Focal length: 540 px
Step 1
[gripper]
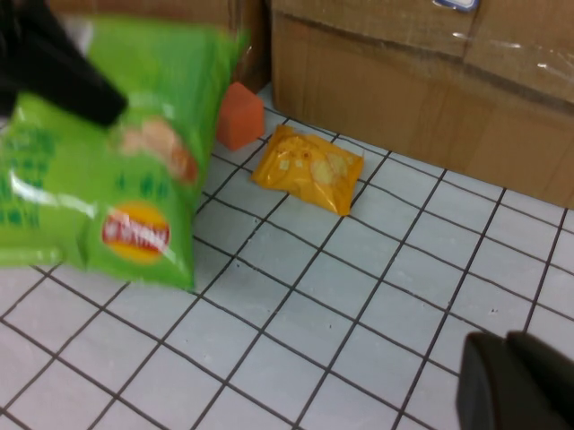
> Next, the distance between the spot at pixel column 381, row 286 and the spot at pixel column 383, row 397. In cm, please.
7.8 centimetres
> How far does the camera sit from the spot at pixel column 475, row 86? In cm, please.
37.3 centimetres
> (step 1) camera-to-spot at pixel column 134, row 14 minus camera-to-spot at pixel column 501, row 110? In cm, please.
6.2 centimetres
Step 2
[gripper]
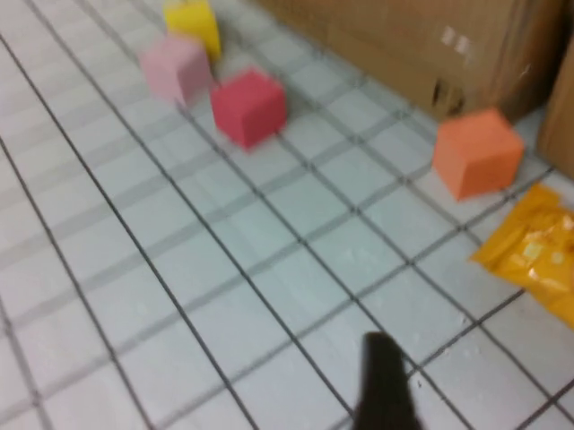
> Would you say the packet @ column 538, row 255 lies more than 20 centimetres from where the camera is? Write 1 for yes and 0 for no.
1
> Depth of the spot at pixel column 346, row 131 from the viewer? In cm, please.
36.1 centimetres
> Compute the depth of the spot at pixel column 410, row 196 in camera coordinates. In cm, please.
32.4 centimetres
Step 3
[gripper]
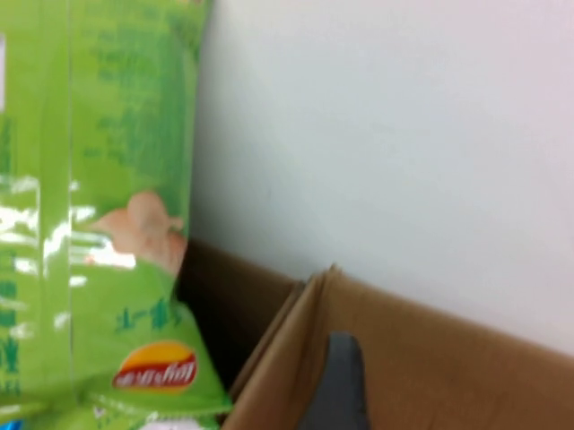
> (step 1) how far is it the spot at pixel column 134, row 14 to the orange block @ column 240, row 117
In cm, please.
12.1 centimetres
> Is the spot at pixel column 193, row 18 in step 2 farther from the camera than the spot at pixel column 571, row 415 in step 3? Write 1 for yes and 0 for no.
1
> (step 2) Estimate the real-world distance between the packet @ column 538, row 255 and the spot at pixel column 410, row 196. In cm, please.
8.2 centimetres
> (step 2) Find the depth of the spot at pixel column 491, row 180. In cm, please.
31.3 centimetres
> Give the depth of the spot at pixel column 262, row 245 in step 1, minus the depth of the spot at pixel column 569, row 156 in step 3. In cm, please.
14.7 centimetres
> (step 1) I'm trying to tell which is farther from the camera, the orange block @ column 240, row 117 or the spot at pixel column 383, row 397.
The orange block @ column 240, row 117
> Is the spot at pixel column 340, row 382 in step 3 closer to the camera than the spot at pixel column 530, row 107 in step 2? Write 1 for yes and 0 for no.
1
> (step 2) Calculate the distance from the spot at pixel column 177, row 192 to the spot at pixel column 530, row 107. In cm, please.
23.2 centimetres
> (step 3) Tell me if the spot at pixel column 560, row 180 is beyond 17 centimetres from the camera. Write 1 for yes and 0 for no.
1
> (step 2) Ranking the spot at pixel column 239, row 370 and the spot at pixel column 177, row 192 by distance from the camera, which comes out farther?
The spot at pixel column 177, row 192
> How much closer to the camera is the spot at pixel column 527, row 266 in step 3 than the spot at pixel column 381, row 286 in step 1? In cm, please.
9.7 centimetres
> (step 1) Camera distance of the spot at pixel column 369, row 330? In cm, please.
34.6 centimetres
